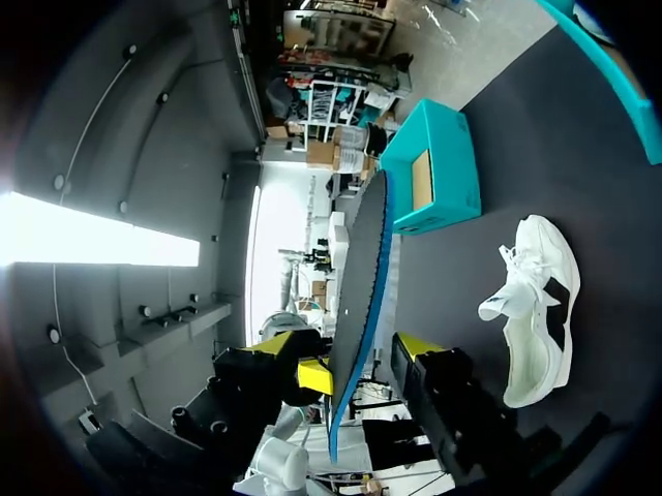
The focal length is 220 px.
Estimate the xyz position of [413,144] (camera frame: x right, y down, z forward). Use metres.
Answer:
(0.230, -0.375, 0.644)

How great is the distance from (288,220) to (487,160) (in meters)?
4.584

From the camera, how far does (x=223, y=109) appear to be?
9.117ft

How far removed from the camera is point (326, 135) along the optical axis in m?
3.987

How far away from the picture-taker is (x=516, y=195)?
31.6 cm

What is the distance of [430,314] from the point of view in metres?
0.617

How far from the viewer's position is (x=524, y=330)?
8.04 inches

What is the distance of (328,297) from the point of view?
439.4 cm

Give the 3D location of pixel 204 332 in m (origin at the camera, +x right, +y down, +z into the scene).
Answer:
(-2.936, 1.617, 3.623)

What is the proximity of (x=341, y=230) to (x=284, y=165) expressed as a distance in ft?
10.996

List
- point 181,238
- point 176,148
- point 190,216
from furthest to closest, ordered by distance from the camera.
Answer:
point 190,216
point 176,148
point 181,238

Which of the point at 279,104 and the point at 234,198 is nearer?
the point at 279,104

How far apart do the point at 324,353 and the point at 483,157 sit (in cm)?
52.3

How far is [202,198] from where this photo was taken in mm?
3466

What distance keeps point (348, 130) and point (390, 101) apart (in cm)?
93.1

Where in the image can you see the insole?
[362, 300]

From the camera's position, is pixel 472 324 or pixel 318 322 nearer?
pixel 472 324

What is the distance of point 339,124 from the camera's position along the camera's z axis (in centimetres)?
350.0
